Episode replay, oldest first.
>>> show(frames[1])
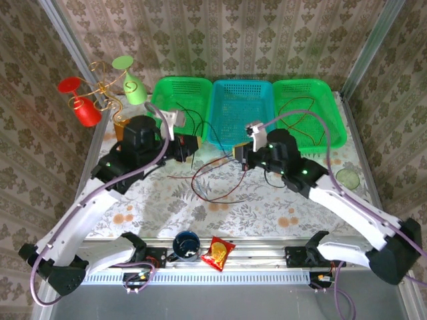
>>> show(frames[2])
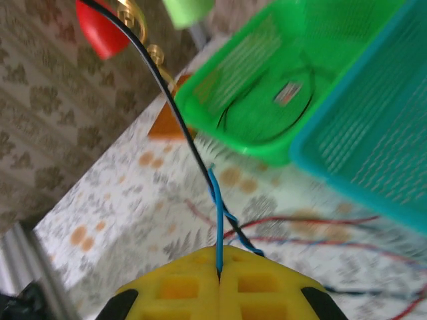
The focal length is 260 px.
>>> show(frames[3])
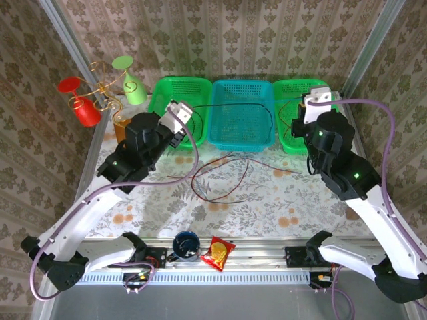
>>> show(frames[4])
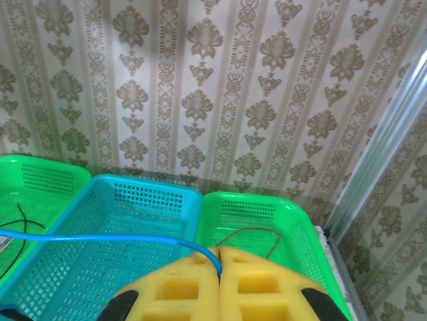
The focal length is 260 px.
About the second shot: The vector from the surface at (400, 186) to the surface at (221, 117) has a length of 32.5 cm.
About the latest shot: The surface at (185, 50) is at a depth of 50.7 cm.
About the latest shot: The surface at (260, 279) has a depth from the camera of 7.2 cm.
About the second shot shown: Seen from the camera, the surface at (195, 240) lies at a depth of 40.3 cm.
